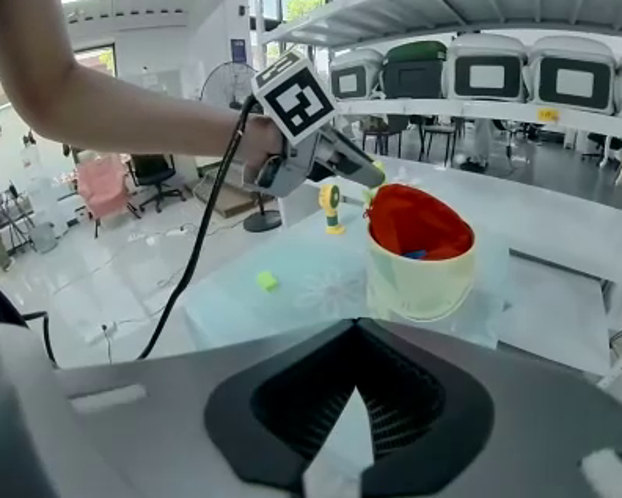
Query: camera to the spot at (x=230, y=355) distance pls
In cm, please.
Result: 8.4
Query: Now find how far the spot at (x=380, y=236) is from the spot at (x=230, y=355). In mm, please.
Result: 293
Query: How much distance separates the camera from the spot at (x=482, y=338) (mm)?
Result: 342
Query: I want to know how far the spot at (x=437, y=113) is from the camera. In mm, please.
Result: 584
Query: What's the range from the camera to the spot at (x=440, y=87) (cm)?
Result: 66.4
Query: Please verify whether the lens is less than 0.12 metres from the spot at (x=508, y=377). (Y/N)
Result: Y.
